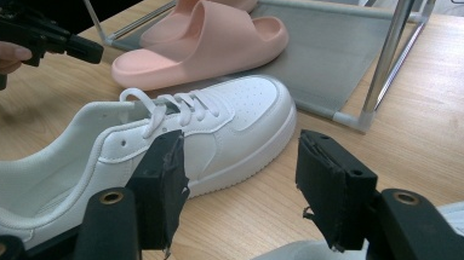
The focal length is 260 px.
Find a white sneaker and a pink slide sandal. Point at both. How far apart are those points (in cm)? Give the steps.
White sneaker: at (27, 194), depth ≈ 21.5 cm
Pink slide sandal: at (227, 44), depth ≈ 33.5 cm
Gap across the image ≈ 23.6 cm
Depth gap = 33.5 - 21.5 = 12.0 cm
Straight-line distance = √(gap across the image² + depth gap²) = √(23.6² + 12.0²) = 26.5 cm
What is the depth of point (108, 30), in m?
0.556
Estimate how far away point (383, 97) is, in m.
0.296
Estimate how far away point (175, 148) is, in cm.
9.1
